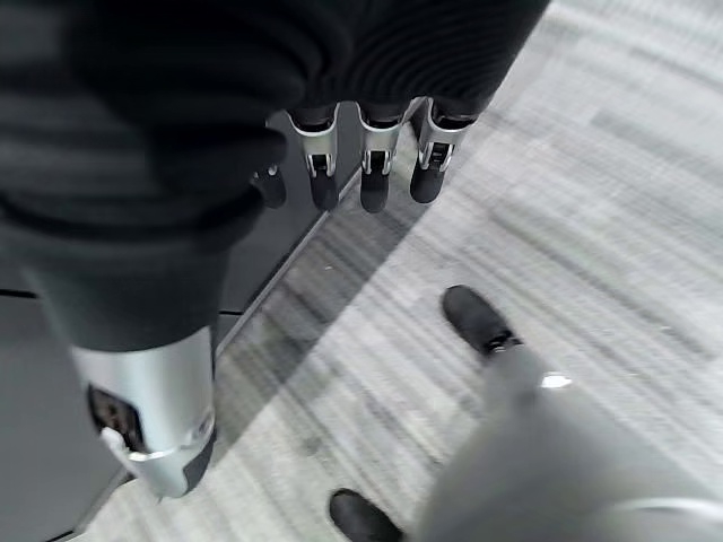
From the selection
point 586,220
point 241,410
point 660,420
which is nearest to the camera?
point 660,420

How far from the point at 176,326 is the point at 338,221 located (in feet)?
2.105

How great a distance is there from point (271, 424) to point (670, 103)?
2.766ft

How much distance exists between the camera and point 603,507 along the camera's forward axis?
0.509ft

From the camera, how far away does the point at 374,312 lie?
2.088 ft

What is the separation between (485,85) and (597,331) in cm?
56.5

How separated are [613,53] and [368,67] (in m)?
0.741

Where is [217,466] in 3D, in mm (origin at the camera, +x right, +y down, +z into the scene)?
(-249, 350, 697)

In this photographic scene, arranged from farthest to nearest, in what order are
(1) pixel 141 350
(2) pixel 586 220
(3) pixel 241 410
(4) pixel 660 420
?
(3) pixel 241 410 > (2) pixel 586 220 > (4) pixel 660 420 > (1) pixel 141 350

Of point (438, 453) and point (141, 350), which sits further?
point (438, 453)

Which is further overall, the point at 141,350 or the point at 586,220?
the point at 586,220

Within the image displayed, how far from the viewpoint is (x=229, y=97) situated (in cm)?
5.2

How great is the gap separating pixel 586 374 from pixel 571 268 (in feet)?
0.521

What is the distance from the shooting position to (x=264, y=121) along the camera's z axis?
0.062 m

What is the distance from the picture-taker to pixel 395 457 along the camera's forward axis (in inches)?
23.13

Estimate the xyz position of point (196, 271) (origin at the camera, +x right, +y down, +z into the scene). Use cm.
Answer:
(-2.6, -0.3, 6.3)

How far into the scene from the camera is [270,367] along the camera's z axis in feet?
2.269

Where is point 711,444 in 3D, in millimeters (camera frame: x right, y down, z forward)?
(483, 206, 458)

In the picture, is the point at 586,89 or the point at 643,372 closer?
the point at 643,372

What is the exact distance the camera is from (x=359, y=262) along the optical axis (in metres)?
0.662

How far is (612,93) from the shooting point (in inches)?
22.15

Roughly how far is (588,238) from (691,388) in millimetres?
243

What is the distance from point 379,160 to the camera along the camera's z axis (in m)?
0.164
